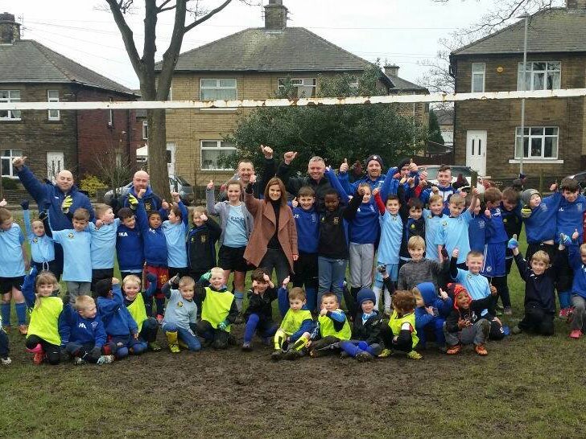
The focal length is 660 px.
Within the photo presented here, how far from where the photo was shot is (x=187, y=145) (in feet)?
109

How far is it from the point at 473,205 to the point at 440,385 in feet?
9.28

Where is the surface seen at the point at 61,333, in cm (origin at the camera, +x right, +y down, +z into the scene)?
(-235, 116, 672)

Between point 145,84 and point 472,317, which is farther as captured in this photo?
point 145,84

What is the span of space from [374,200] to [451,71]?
27826 millimetres

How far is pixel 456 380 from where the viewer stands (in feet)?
19.2

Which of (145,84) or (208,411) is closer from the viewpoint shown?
(208,411)

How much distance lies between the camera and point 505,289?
8.42m

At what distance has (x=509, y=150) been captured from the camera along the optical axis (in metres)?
31.0

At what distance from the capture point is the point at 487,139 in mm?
31188

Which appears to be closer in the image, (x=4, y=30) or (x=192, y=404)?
(x=192, y=404)

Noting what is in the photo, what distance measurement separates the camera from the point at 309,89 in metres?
32.0

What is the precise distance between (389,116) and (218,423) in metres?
17.6

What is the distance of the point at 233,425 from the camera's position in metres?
4.86

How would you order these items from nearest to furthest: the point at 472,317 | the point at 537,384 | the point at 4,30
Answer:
the point at 537,384
the point at 472,317
the point at 4,30

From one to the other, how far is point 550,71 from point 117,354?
28.8 meters

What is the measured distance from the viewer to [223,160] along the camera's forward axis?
26094 millimetres

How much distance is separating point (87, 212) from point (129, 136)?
32895 millimetres

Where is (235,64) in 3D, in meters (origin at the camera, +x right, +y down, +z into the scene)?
(-2.85, -7.68, 32.78)

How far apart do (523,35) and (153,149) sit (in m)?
20.2

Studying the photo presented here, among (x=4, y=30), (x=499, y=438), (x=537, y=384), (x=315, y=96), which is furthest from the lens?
(x=4, y=30)

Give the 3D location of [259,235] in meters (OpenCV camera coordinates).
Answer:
(-0.38, 0.18, 7.55)

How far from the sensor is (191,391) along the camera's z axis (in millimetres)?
5676
